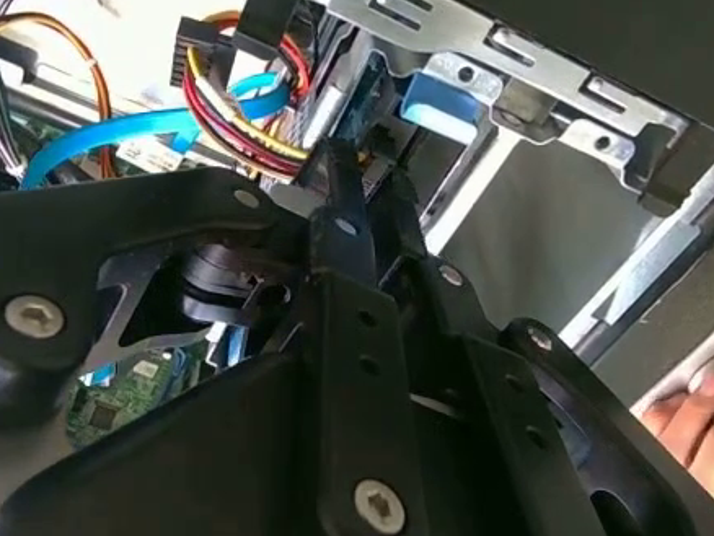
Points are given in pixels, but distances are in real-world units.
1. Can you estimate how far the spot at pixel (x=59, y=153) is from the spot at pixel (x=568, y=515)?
It's about 6.2 in.
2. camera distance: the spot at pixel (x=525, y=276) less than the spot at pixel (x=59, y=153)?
No
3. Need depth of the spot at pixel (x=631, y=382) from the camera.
The depth is 6.6 in.
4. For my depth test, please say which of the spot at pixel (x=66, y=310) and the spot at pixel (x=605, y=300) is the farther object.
The spot at pixel (x=605, y=300) is the farther one.
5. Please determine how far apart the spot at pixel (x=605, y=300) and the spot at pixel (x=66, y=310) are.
Roughly 5.1 in in a straight line.
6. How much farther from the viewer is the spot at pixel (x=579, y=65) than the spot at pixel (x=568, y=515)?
Depth difference is 1.9 in.
